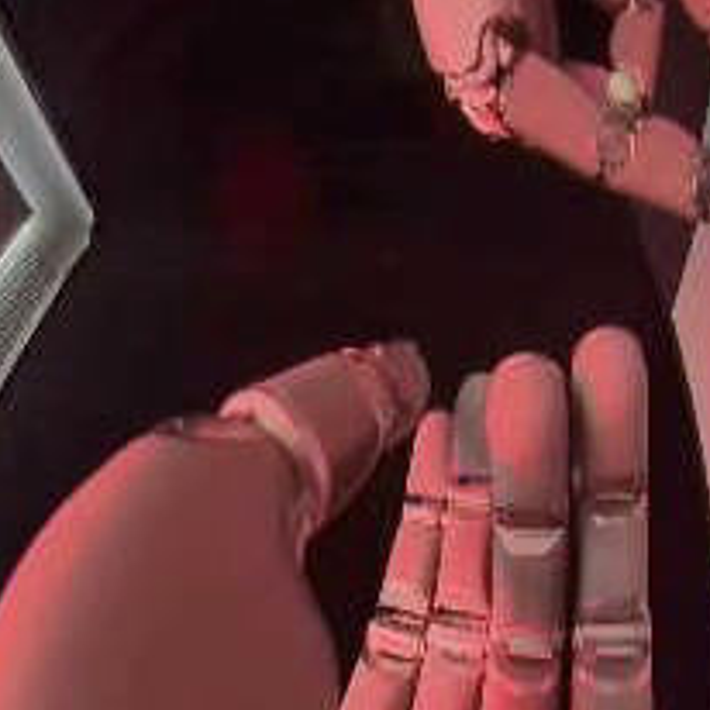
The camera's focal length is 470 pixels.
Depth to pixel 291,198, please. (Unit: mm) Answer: Roughly 1249 mm.
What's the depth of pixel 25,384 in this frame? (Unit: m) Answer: Somewhere near 1.21 m.
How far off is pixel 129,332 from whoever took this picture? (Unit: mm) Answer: Approximately 1158 mm.
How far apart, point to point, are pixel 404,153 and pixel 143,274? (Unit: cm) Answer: The distance is about 77 cm.
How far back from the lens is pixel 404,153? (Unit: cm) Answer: 118 cm from the camera.
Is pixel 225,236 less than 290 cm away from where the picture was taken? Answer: yes
